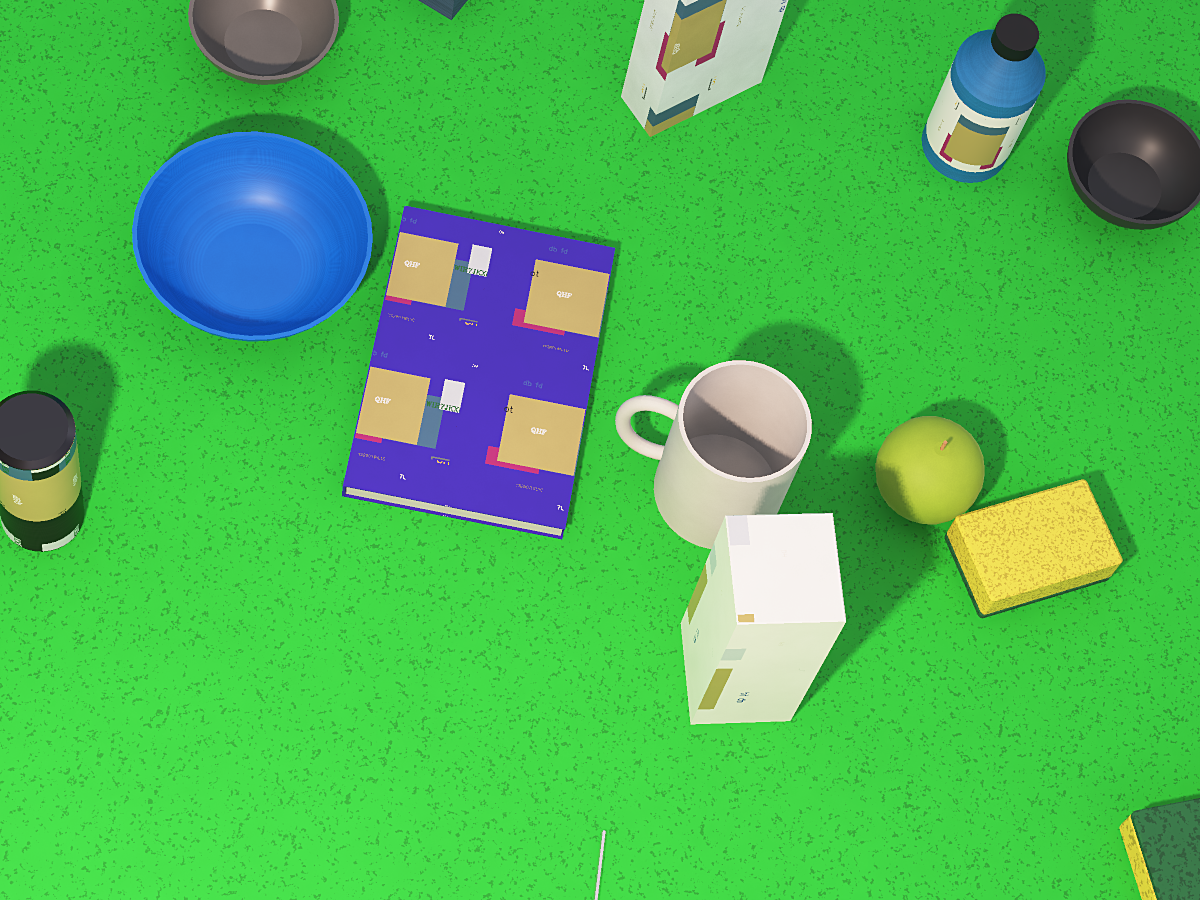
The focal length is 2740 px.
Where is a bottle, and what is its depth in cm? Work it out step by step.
Pixel: (985, 101)
Edge pixels: (946, 77), (1028, 116)
Span in the image = sqrt((1028 - 946)**2 + (116 - 77)**2) = 91 px
True span ~ 6.3 cm
Depth = focal length * true span / span in the image = 2740 * 6.3 / 91 = 189.7 cm
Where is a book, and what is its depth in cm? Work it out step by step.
Pixel: (480, 373)
Edge pixels: (373, 350), (588, 393)
Span in the image = sqrt((588 - 373)**2 + (393 - 350)**2) = 219 px
True span ~ 14.7 cm
Depth = focal length * true span / span in the image = 2740 * 14.7 / 219 = 183.9 cm
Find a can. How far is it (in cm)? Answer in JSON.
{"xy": [39, 472], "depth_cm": 164.7}
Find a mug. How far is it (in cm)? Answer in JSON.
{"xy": [731, 437], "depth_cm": 185.2}
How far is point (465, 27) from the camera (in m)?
1.969
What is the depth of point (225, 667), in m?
1.741
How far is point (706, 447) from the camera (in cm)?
184.6
